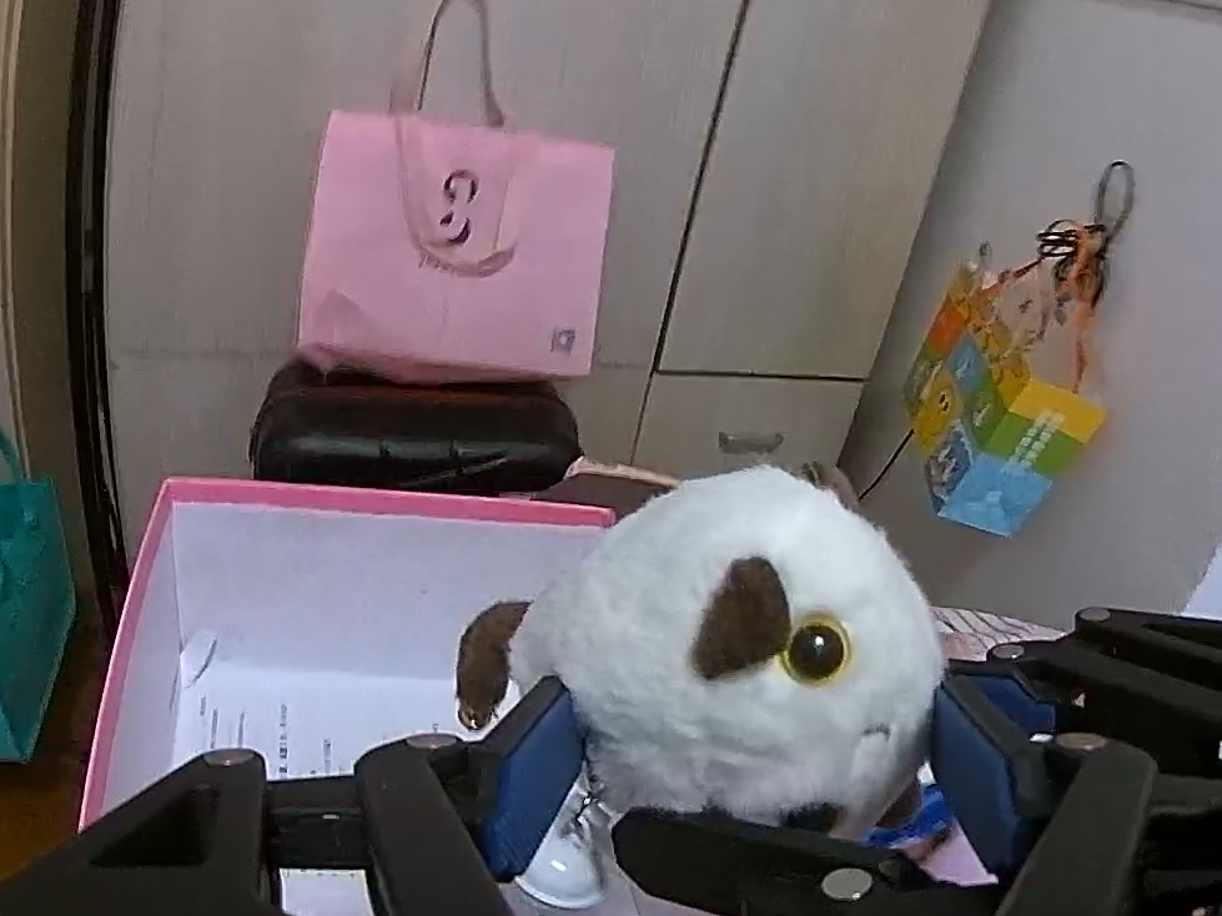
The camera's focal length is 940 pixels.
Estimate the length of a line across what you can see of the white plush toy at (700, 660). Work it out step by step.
Real size: about 5.6 cm
Endpoints: (687, 809), (717, 477)
Apparent size = sqrt((717 - 687)^2 + (809 - 477)^2) = 333 px
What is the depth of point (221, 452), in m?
1.01
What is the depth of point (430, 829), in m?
0.09
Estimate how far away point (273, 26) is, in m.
0.79
